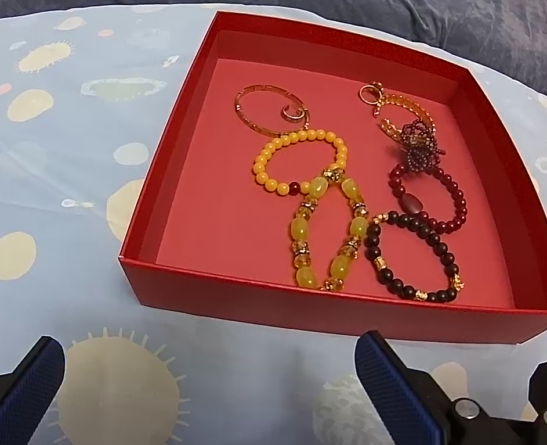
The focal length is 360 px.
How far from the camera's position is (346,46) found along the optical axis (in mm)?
286

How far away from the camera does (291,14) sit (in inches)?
15.41

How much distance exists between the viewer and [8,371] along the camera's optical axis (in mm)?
130

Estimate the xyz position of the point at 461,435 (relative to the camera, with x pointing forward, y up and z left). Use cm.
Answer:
(6.0, -4.5, -4.4)

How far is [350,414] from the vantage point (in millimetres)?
153

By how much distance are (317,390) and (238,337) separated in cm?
4.7

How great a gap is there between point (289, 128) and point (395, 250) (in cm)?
11.7

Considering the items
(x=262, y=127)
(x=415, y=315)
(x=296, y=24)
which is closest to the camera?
(x=415, y=315)

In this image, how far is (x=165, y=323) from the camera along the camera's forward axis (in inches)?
6.47

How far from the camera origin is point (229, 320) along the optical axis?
169 mm

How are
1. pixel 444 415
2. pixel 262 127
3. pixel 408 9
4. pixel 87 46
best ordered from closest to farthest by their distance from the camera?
pixel 444 415
pixel 262 127
pixel 87 46
pixel 408 9

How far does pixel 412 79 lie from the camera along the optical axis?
306mm

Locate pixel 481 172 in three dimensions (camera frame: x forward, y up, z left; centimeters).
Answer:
(26.4, 4.2, -17.9)

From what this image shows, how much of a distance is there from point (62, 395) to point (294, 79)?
29.0 centimetres

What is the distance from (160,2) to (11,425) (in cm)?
87.0

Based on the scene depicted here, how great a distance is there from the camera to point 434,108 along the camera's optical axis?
31.3 cm

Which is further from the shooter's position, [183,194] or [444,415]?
[183,194]

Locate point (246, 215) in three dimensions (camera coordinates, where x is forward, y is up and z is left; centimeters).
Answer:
(20.7, 0.4, 1.5)

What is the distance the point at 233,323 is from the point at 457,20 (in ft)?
3.184

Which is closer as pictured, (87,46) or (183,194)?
(183,194)

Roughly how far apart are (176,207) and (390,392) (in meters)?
0.157

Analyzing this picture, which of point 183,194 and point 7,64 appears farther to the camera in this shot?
point 7,64

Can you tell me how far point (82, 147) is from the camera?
0.724 ft
